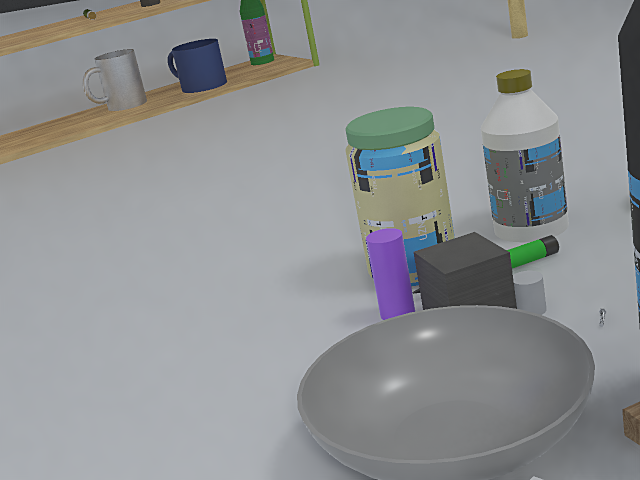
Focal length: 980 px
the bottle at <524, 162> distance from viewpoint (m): 0.852
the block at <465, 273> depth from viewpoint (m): 0.727
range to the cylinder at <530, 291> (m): 0.742
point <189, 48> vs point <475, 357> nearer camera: point <475, 357>
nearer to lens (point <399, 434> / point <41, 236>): point <399, 434>
